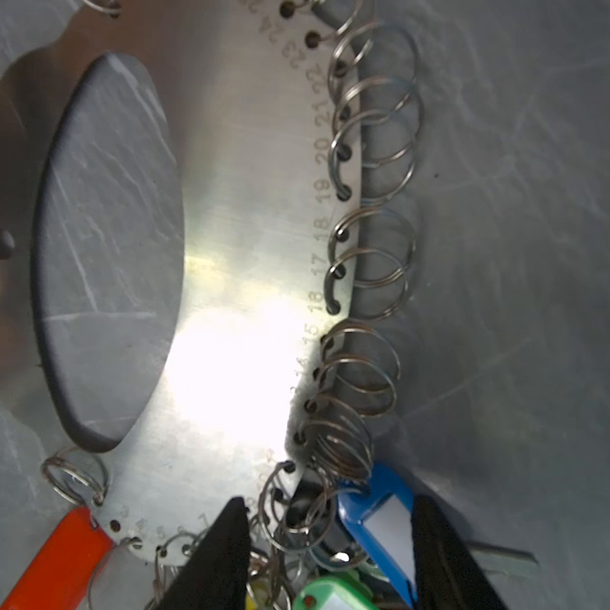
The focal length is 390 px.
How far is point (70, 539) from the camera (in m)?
0.13
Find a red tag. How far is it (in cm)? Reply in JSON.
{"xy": [51, 578], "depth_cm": 12.6}
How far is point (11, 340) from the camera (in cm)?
13.3
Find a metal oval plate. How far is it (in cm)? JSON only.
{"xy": [245, 258], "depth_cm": 11.5}
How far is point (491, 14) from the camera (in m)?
0.10
